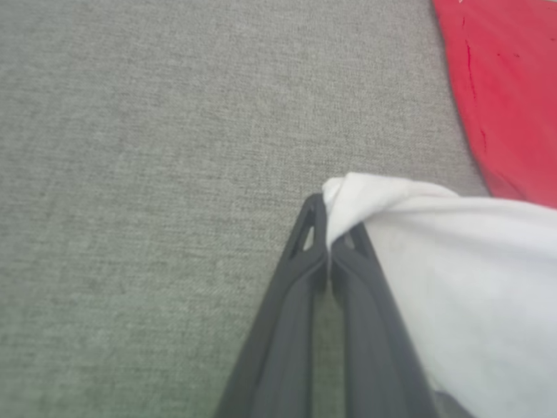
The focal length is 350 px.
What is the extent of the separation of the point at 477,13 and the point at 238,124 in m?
0.184

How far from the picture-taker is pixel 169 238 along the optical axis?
12.6 cm

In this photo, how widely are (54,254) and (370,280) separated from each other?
0.102 metres

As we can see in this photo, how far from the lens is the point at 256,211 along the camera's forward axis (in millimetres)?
132

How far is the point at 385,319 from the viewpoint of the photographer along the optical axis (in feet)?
0.208

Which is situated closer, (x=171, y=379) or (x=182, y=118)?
(x=171, y=379)

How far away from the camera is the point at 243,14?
188 mm

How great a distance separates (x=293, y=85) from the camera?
0.533 feet

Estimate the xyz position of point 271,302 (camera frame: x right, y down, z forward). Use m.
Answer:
(-0.001, 0.018, 0.071)

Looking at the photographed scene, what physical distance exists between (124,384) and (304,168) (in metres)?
0.090

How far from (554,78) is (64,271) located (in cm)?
26.3

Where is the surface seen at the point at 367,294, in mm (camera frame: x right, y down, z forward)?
(18, 17, 69)

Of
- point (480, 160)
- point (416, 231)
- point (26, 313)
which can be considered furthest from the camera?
point (480, 160)

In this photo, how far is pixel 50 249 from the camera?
123 mm

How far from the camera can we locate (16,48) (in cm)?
16.4

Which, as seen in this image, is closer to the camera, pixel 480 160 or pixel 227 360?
pixel 227 360

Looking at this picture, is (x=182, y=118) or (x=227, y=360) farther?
(x=182, y=118)

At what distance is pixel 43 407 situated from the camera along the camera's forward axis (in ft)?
0.345

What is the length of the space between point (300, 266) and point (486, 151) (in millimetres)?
122

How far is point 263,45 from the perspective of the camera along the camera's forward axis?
6.92 inches

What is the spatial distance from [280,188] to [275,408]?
0.089m

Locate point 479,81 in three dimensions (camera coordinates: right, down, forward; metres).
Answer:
(0.110, -0.070, 0.170)

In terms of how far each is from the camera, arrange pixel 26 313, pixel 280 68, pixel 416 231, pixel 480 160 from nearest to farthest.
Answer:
pixel 416 231 → pixel 26 313 → pixel 480 160 → pixel 280 68
